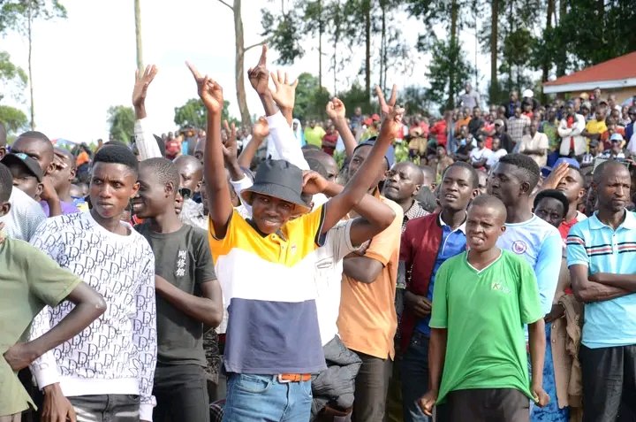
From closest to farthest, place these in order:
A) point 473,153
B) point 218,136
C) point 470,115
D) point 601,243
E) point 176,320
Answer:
1. point 218,136
2. point 176,320
3. point 601,243
4. point 473,153
5. point 470,115

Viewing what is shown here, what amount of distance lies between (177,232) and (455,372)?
5.81 ft

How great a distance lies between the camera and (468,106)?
974 inches

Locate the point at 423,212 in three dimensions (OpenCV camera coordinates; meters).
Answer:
(0.84, 0.01, 6.54)

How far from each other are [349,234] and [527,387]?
1.60 metres

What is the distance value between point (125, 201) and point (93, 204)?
0.50 ft

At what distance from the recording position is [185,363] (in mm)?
4297

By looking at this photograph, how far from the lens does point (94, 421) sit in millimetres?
3652

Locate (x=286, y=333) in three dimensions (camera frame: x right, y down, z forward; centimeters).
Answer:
(-14, 53, 358)

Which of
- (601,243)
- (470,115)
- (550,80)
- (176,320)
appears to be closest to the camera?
(176,320)

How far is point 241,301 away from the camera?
359 centimetres

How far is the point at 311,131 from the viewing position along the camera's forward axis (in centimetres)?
2194

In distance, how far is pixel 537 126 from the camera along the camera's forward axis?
19.1 metres

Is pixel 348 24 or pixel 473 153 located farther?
pixel 348 24

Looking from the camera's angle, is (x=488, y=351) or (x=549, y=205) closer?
(x=488, y=351)

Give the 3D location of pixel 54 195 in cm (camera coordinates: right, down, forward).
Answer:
(-158, -9, 493)

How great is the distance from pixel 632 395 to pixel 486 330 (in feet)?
4.54

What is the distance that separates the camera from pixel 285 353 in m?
3.57

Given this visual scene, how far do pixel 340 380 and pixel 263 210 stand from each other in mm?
1240

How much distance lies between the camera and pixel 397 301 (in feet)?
18.1

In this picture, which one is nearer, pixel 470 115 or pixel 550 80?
pixel 470 115

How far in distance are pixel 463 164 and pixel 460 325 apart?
1.38 meters

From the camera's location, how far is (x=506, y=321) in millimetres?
4672
